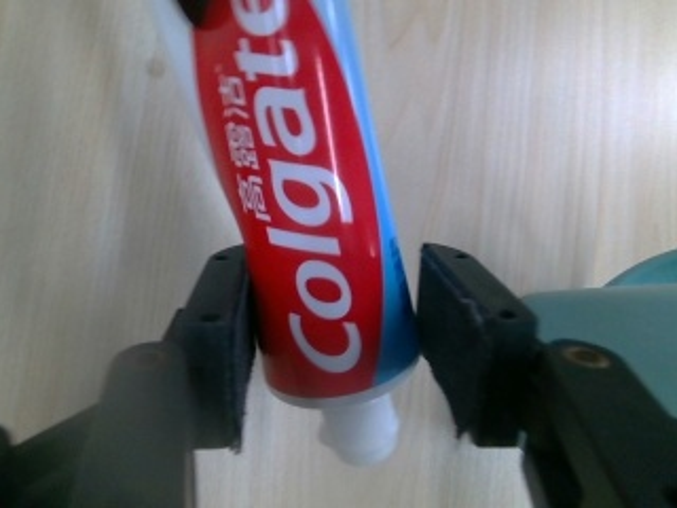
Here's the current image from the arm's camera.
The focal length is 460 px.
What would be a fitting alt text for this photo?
A red, white and blue Colgate tube between two black gripper jaws above a pale wood-grain surface.
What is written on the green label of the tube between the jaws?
The label is red, not green; it says Colgate.
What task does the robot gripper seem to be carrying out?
It seems to be gripping a tube of toothpaste to pick it up or move it.
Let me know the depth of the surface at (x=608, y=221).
24.9 centimetres.
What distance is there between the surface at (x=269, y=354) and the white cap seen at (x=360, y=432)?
2.3 centimetres.
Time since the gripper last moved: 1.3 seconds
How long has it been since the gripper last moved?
1.3 seconds
